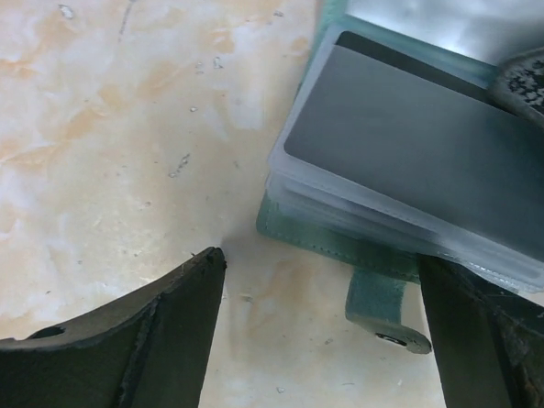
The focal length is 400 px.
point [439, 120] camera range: 11.9 centimeters
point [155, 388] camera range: 9.2 centimeters
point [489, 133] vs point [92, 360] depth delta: 5.0 centimeters
